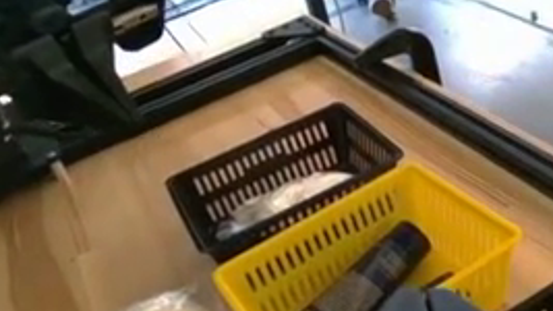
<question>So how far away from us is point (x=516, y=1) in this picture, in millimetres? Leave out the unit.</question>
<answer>2842</answer>
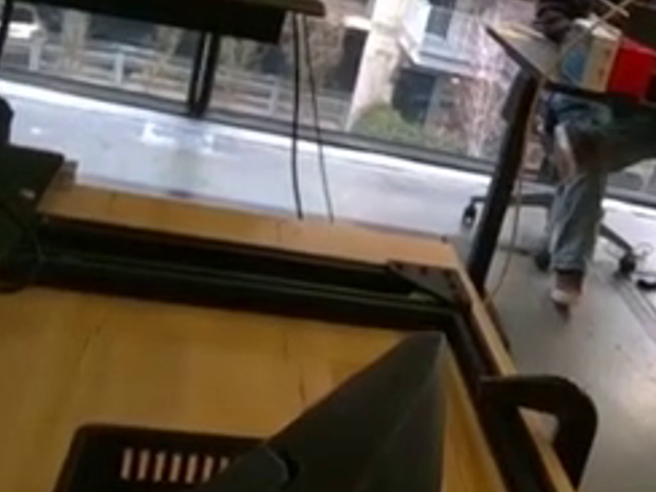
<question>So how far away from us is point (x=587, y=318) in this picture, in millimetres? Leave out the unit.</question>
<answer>2813</answer>
